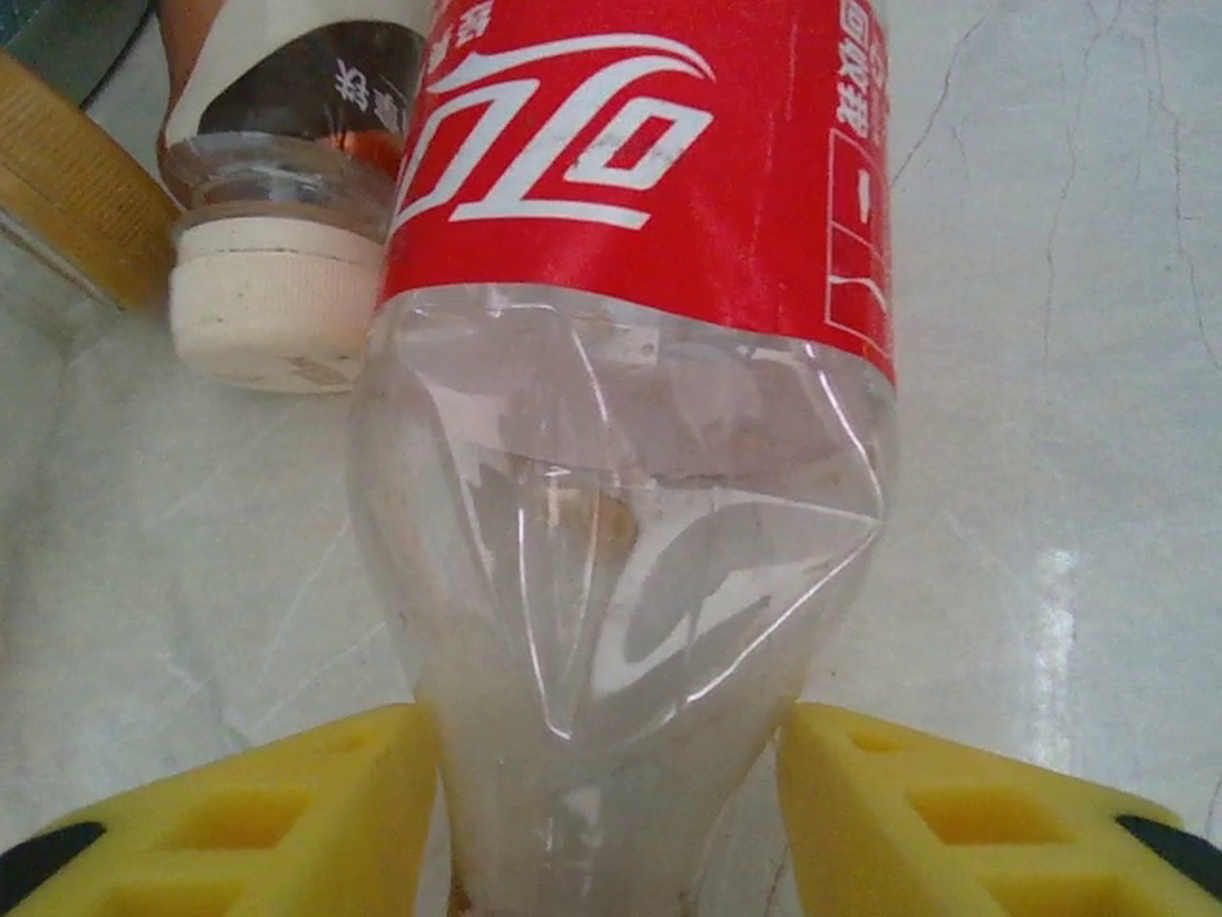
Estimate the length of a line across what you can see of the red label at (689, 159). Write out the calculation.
True size ≈ 5.3 cm
Edge pixels: (413, 117), (887, 190)
Apparent size = sqrt((887 - 413)^2 + (190 - 117)^2) = 480 px
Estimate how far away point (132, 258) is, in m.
0.111
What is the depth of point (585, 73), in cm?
7.1
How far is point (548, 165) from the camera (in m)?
0.069
